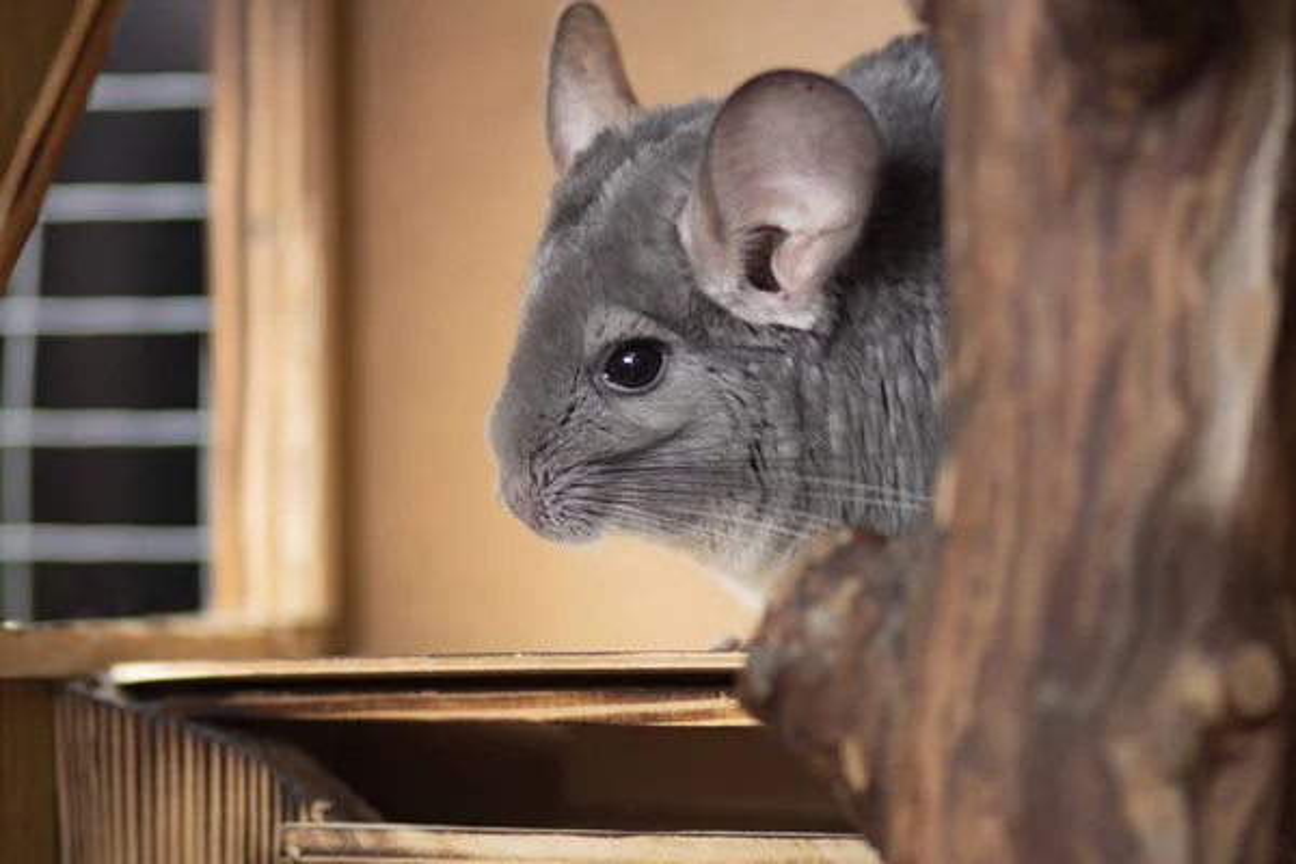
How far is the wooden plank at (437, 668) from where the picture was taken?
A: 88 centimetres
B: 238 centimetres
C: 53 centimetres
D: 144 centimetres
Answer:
C
